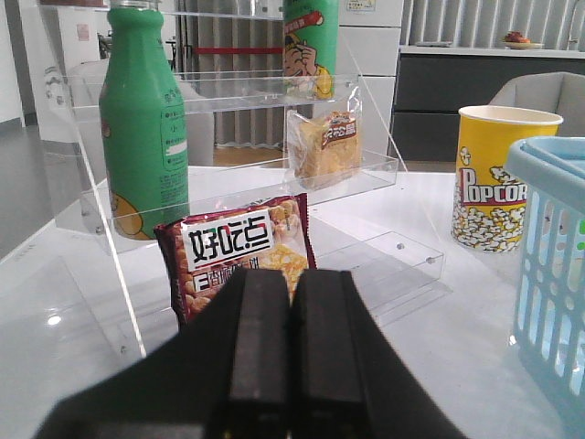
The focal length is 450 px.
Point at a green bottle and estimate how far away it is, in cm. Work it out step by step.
Location: (141, 119)
Edge pixels: (100, 122), (184, 115)
Apparent size = √((184 − 100)² + (122 − 115)²) = 84 px
Actual size ≈ 6.3 cm
Depth = focal length × actual size / apparent size = 450 × 6.3 / 84 = 33.8 cm
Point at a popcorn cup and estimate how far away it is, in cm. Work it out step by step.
Location: (498, 179)
Edge pixels: (501, 251), (511, 107)
Apparent size = √((511 − 501)² + (251 − 107)²) = 144 px
Actual size ≈ 19.4 cm
Depth = focal length × actual size / apparent size = 450 × 19.4 / 144 = 60.6 cm
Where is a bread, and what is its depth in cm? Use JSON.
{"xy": [321, 144], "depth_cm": 47.7}
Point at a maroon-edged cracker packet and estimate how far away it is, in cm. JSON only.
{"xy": [243, 251], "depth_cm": 37.1}
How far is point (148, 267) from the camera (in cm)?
53.8
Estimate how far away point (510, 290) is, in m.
0.508
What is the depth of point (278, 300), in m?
0.101
